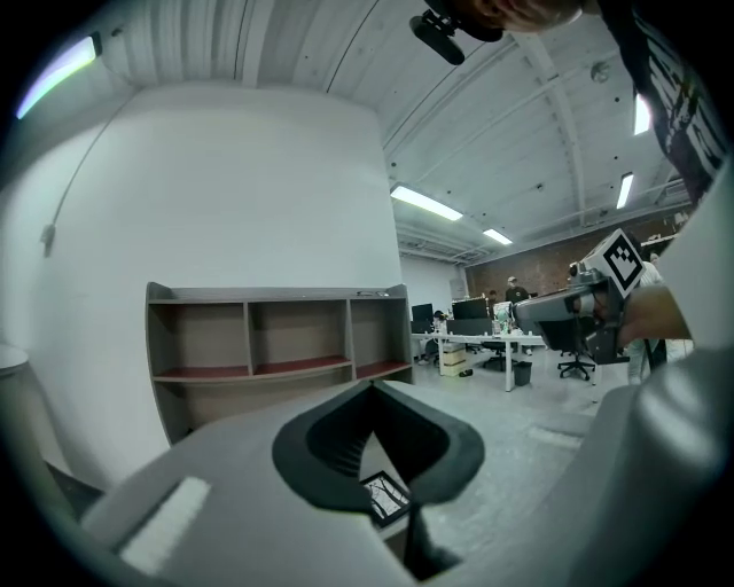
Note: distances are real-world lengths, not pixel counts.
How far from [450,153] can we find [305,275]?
2037 mm

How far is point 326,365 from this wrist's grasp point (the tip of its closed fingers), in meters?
0.448

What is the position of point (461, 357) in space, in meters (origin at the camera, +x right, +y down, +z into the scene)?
(1.613, 1.063, 2.680)

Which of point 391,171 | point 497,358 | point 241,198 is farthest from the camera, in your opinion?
point 497,358

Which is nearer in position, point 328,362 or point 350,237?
point 328,362

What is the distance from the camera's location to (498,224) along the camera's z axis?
9.601ft

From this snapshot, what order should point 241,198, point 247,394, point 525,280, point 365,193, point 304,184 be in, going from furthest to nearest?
point 525,280, point 365,193, point 304,184, point 241,198, point 247,394

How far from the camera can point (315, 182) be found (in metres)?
0.690

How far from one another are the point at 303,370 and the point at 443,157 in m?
2.304

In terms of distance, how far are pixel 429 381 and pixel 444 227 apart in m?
2.879

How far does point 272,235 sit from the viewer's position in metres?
0.580

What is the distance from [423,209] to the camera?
255.8 cm

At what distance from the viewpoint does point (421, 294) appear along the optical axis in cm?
392.1

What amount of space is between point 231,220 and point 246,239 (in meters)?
0.099

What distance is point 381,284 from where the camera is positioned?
2.556ft

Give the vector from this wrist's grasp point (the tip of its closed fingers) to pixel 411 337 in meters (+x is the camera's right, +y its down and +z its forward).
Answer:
(0.163, 0.114, 0.555)

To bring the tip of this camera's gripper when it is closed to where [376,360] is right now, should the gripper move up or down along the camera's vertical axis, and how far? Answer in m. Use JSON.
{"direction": "down", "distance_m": 0.227}

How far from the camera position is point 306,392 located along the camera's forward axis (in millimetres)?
561

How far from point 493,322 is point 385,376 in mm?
2052

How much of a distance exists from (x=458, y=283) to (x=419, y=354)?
7.785ft

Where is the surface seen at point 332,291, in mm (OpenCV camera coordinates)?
(-140, -15, 659)

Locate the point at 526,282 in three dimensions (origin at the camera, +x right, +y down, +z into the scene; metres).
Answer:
(3.966, -0.329, 3.413)

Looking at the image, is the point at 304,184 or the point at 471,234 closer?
the point at 304,184

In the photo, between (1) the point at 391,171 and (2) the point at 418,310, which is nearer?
(1) the point at 391,171

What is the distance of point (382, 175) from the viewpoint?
0.899 meters

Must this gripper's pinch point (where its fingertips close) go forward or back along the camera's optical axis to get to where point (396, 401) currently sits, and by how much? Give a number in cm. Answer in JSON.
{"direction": "back", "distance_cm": 2.6}

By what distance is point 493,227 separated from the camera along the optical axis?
3.088m
